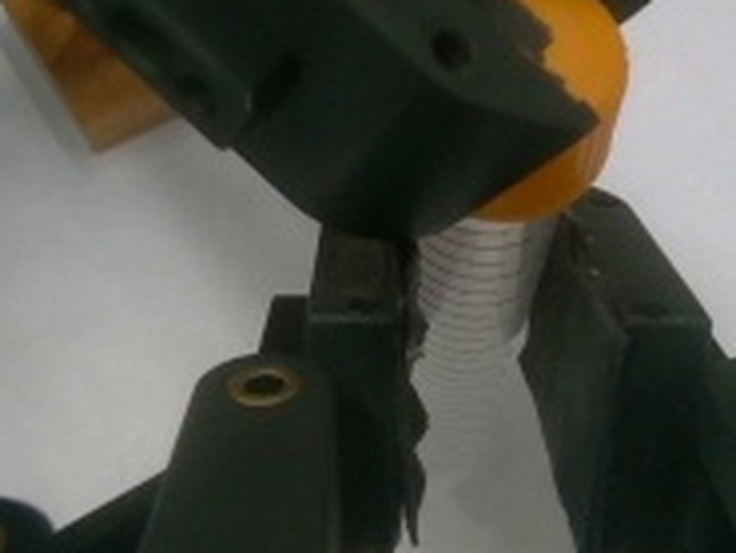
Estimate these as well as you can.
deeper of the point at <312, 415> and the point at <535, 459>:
The point at <535, 459>
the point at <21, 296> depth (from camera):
22.7 cm
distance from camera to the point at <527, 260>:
8.7 cm
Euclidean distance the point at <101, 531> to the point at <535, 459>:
15.4 cm
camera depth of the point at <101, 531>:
6.9 cm
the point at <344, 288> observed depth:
8.0 cm
